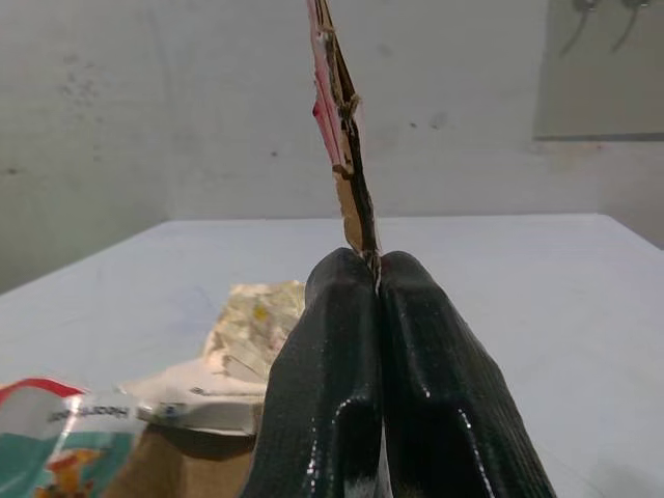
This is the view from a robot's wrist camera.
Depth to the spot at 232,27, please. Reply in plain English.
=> The spot at 232,27 appears at a camera distance of 801 mm.
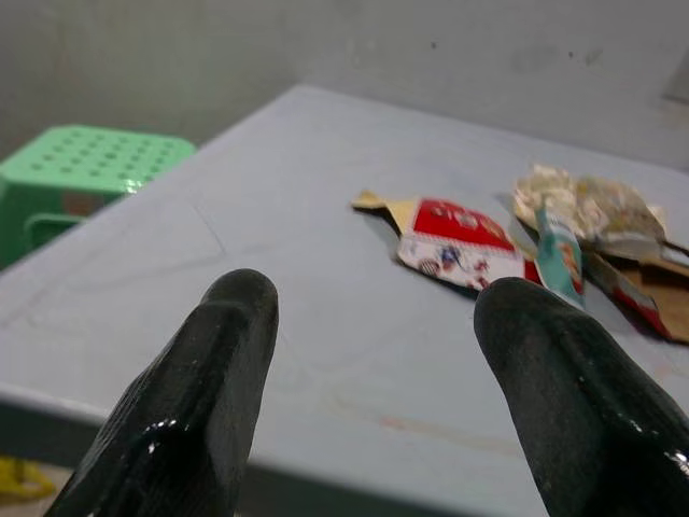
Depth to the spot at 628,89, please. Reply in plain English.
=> The spot at 628,89 appears at a camera distance of 876 mm.
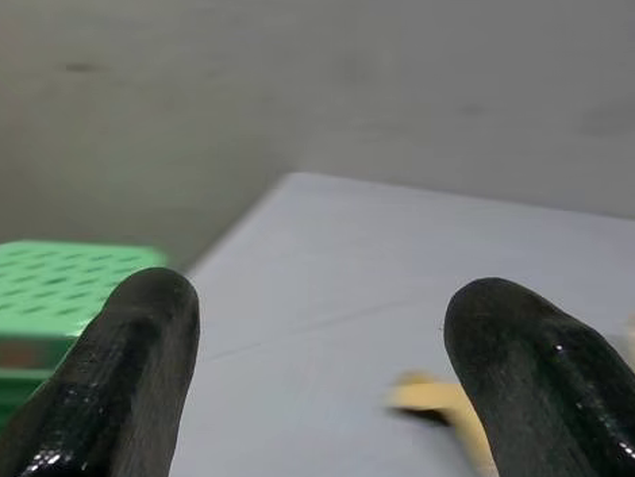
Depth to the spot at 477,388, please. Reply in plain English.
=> The spot at 477,388 appears at a camera distance of 94 mm.
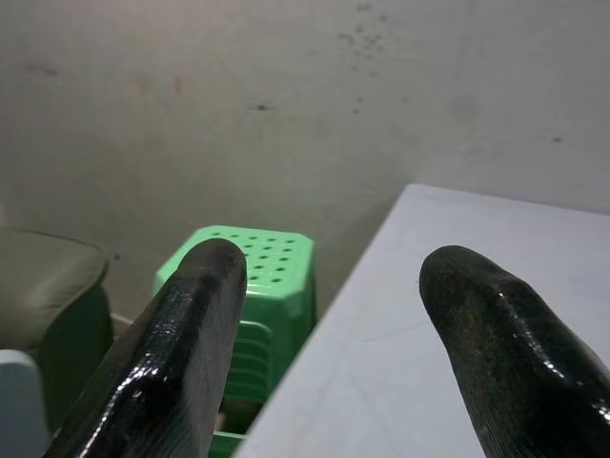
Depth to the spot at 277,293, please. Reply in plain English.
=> The spot at 277,293 appears at a camera distance of 645 mm.
